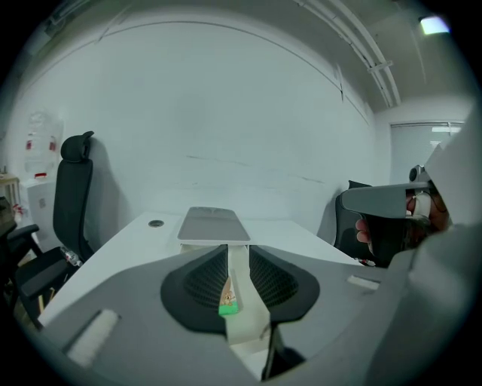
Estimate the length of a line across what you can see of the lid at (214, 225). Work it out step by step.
Actual size: about 19.5 cm
Edges: (183, 223), (243, 227)
Size in pixels = sqrt((243 - 183)^2 + (227 - 223)^2) = 60 px
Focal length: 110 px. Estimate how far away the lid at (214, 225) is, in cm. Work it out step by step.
Depth = focal length * actual size / size in pixels = 110 * 19.5 / 60 = 35.8 cm
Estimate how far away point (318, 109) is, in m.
0.69
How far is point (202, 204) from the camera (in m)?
0.58
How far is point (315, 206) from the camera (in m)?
0.82
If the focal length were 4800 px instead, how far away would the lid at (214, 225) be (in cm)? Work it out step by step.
Depth = focal length * actual size / size in pixels = 4800 * 19.5 / 60 = 1560.0 cm
